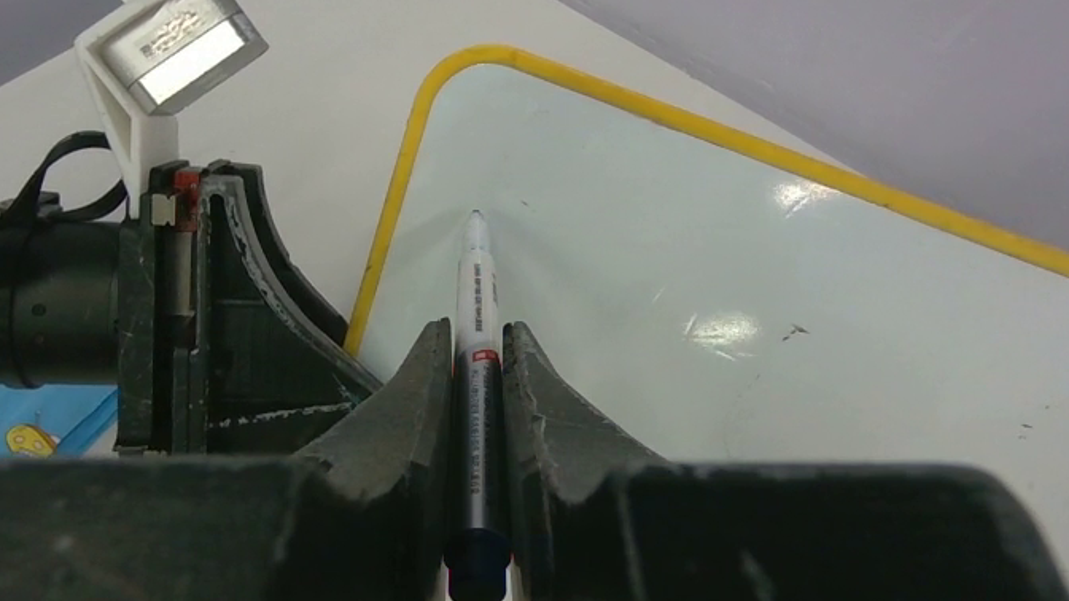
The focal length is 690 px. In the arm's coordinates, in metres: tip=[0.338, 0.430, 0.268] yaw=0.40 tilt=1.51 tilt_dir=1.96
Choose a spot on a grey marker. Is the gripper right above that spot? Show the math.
Grey marker: at (479, 350)
Spot straight below the gripper: (479, 334)
Gap right in the image ≈ 0.000 m
Gap up in the image ≈ -0.009 m
Image right, in the arm's axes = (cos(yaw), sin(yaw)) = (cos(0.40), sin(0.40)) = (0.921, 0.389)
Image up, in the arm's axes = (-sin(yaw), cos(yaw)) = (-0.389, 0.921)
Move = gap right × image right + gap up × image up = 0.000 × (0.921, 0.389) + (-0.009) × (-0.389, 0.921) = (0.004, -0.008) m
New position = tip + move = (0.338, 0.430) + (0.004, -0.008) = (0.342, 0.422) m
Distance to move = √(0.004² + (-0.008)²) = 0.009 m
Lined up (within 0.02 m)? 0.009 < 0.02, so yes
